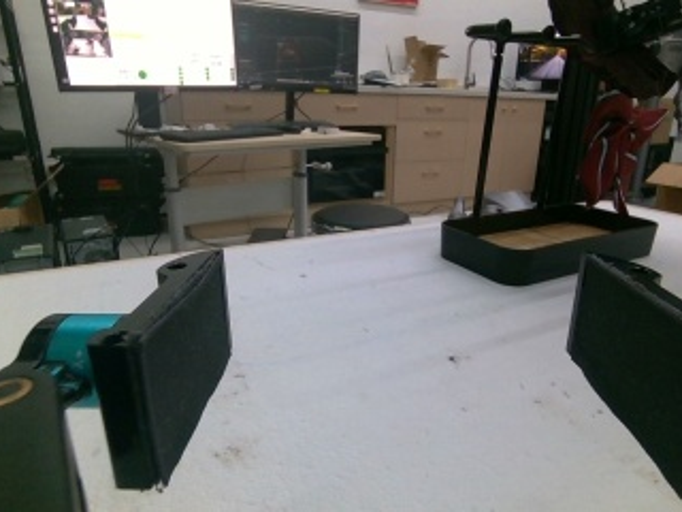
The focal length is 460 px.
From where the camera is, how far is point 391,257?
47.1cm

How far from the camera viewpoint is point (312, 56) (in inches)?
61.86

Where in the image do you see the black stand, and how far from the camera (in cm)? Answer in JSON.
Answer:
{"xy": [546, 250], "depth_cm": 38.4}

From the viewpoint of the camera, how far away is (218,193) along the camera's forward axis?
47.96 inches

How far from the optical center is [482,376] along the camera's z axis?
25.5 cm

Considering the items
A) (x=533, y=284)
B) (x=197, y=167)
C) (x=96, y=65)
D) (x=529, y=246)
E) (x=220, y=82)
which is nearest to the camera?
(x=533, y=284)

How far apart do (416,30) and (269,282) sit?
2507 millimetres

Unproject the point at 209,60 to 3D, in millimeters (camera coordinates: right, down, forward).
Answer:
(-333, -496, 1182)

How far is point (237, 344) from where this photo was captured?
0.939ft

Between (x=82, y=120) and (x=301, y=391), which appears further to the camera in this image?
(x=82, y=120)

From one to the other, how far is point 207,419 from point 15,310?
208 millimetres

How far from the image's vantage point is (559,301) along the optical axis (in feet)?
1.203

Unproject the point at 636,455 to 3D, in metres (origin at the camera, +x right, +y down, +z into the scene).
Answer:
(0.128, 0.086, 0.195)

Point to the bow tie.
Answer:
(612, 146)

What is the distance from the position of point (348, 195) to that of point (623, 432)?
2.019m

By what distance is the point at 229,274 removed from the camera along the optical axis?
16.35 inches

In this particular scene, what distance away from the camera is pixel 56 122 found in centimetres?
204.0

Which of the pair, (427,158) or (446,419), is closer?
(446,419)

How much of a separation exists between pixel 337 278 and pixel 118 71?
0.968 m
